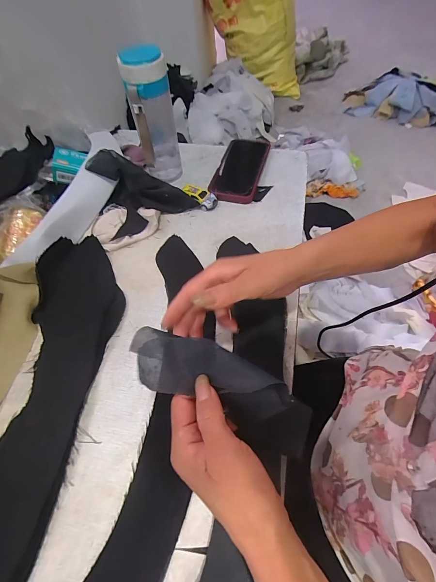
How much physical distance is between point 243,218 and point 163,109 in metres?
0.200

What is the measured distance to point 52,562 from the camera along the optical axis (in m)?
0.257

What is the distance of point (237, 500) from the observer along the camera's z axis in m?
0.177

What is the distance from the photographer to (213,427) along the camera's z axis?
196mm

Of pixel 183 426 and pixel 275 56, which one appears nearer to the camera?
pixel 183 426

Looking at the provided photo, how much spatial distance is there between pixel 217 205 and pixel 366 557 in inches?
18.37

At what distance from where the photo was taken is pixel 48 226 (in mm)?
432

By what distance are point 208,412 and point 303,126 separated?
147.1 centimetres

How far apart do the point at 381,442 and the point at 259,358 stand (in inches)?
5.59

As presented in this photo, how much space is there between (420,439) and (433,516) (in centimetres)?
5.3

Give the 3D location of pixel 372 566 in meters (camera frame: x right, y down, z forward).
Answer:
(0.141, 0.252, 0.271)

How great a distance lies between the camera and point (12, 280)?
377mm

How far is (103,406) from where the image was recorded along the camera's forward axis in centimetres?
32.6

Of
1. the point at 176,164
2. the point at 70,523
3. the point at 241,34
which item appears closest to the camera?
the point at 70,523

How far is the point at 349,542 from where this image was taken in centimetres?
29.4

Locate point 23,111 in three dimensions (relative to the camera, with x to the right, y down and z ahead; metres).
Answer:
(-0.284, -0.262, 0.433)

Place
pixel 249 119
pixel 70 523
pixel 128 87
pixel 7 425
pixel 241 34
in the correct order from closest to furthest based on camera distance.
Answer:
pixel 70 523
pixel 7 425
pixel 128 87
pixel 249 119
pixel 241 34

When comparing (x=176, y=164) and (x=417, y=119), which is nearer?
(x=176, y=164)

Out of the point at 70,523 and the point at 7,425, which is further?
the point at 7,425

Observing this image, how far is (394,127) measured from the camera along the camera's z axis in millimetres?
1329

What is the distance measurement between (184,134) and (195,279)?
1061 millimetres

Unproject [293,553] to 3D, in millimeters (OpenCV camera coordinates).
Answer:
(45, 155, 175)

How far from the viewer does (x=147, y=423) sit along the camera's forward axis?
0.313m
